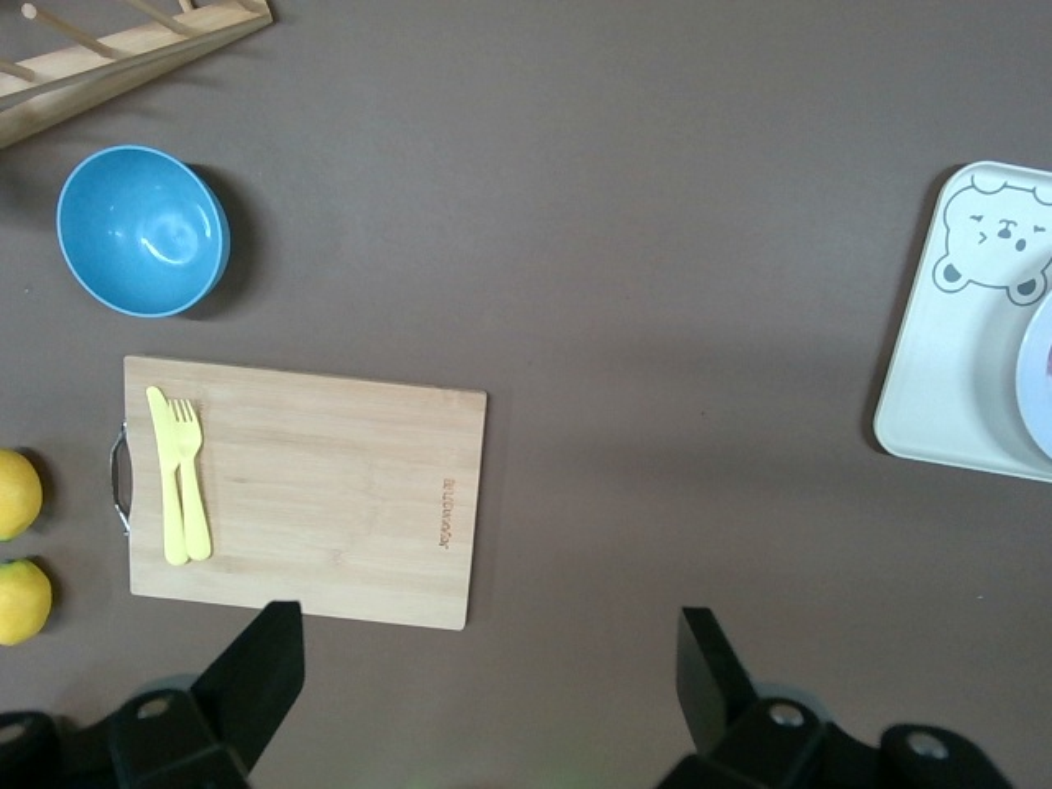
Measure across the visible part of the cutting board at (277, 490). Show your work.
True size: about 32.3 cm
Edges: (133, 476), (475, 511)
Apparent size = sqrt((475 - 133)^2 + (511 - 476)^2) = 344 px
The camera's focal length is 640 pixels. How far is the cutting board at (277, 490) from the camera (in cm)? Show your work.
Depth = focal length * true size / apparent size = 640 * 32.3 / 344 = 60.1 cm
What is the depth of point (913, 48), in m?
0.530
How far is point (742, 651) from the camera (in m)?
0.640
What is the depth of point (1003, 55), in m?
0.530
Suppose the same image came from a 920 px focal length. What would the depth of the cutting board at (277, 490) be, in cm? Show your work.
Depth = focal length * true size / apparent size = 920 * 32.3 / 344 = 86.4 cm
